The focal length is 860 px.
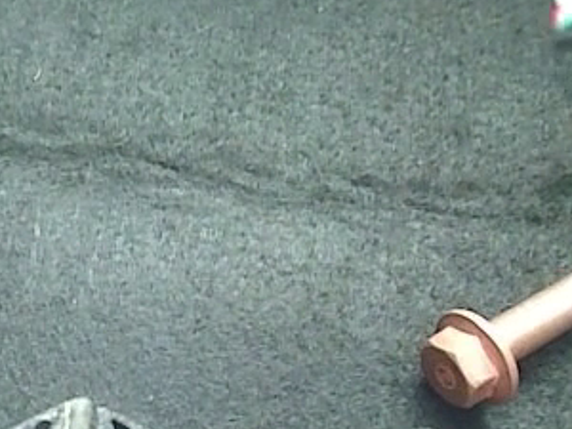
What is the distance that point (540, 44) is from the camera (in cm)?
22.1

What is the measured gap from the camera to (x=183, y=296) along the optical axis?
17.3cm

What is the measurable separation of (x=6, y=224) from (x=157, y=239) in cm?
3.2

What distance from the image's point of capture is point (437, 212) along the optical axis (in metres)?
0.193

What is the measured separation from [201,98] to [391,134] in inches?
1.70

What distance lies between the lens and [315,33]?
0.212 m

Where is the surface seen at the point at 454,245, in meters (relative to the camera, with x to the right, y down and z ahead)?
(0.035, 0.007, 0.190)

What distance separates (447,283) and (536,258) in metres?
0.020

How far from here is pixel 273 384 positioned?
0.168 m

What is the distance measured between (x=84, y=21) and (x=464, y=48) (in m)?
0.089

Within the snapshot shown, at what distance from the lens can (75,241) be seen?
0.176 metres

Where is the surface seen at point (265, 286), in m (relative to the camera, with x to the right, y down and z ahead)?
(-0.004, 0.015, 0.177)

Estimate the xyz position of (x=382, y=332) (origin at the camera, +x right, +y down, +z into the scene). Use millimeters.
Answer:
(19, 24, 177)

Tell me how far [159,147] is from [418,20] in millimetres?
72

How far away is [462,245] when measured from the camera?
0.190 metres

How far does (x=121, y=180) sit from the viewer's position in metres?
0.184

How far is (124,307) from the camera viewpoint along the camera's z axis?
17.0cm

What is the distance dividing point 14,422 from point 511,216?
0.369 feet
